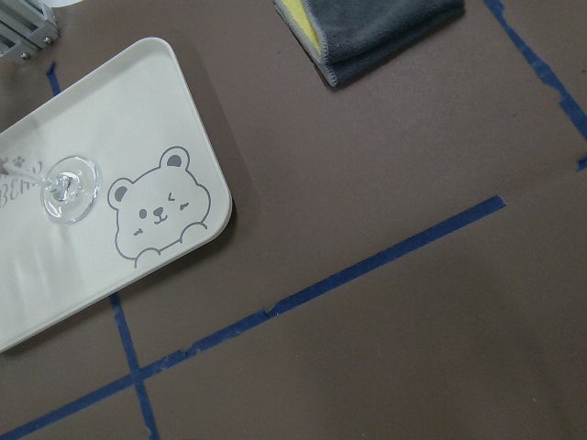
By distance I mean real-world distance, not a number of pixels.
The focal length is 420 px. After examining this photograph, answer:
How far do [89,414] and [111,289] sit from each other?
11.0 centimetres

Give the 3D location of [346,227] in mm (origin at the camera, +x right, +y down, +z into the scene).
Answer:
(40, 7, 332)

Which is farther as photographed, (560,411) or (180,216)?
(180,216)

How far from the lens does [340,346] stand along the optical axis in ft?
1.03

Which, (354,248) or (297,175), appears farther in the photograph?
(297,175)

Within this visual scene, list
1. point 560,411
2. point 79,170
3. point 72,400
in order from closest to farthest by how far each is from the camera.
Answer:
1. point 560,411
2. point 72,400
3. point 79,170

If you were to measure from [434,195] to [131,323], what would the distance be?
27.7 centimetres

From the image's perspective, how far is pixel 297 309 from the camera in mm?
331

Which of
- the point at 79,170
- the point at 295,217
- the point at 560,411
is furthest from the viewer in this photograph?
the point at 79,170

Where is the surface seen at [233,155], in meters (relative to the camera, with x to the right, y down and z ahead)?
(-0.054, -0.056, 0.377)

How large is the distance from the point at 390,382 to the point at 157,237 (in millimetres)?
230

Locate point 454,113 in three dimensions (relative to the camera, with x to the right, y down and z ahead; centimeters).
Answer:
(12.2, -8.1, 32.4)

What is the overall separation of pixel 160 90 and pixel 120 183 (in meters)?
0.10

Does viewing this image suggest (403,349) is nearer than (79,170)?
Yes

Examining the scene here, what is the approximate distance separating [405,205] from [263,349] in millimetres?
157

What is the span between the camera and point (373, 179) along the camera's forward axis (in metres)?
0.33

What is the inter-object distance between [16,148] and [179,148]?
208 mm

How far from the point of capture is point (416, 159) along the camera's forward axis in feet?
1.07

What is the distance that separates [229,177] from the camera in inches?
14.69

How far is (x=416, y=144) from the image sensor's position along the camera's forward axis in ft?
1.07

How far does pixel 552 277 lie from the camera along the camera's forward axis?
11.09 inches

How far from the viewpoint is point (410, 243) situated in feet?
1.03

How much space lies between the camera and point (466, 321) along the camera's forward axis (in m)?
0.29
